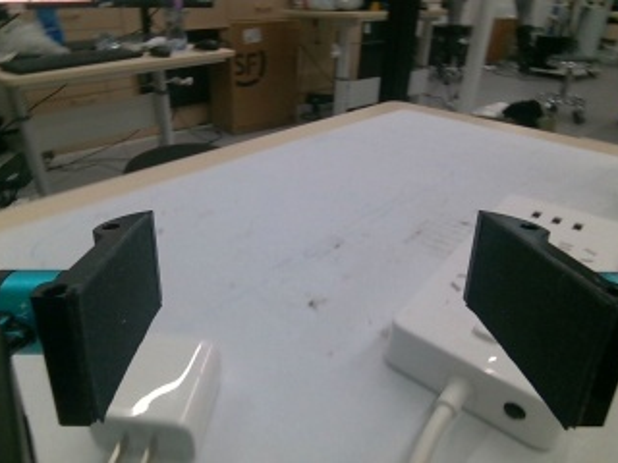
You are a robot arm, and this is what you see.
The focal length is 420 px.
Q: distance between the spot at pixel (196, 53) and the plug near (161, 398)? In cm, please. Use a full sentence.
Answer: Taking depth into account, the spot at pixel (196, 53) and the plug near (161, 398) are 175.8 cm apart.
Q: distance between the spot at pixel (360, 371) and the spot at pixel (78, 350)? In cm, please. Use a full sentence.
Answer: Taking depth into account, the spot at pixel (360, 371) and the spot at pixel (78, 350) are 19.0 cm apart.
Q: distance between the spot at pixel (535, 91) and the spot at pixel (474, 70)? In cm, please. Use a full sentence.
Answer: Taking depth into account, the spot at pixel (535, 91) and the spot at pixel (474, 70) are 142.6 cm apart.
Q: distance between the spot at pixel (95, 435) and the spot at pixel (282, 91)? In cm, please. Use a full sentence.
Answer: Taking depth into account, the spot at pixel (95, 435) and the spot at pixel (282, 91) are 321.4 cm apart.
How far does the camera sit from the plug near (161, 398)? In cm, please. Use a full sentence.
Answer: Along the camera's viewing axis, the plug near (161, 398) is 17.4 cm out.
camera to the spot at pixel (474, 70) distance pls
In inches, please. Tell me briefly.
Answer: The depth of the spot at pixel (474, 70) is 112.1 in.
